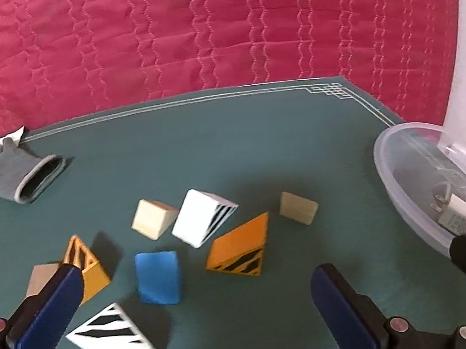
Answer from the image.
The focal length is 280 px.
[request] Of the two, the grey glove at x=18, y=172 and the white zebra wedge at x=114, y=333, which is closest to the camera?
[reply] Closer: the white zebra wedge
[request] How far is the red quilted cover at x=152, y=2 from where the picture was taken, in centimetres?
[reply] It's roughly 38.4 centimetres from the lens.
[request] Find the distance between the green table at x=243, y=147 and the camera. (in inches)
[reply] Approximately 13.0 inches.
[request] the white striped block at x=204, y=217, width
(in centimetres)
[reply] My estimate is 3.6 centimetres.
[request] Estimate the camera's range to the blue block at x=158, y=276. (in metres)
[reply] It's 0.189 metres away.
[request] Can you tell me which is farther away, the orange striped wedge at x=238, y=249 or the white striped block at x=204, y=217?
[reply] My answer is the white striped block.
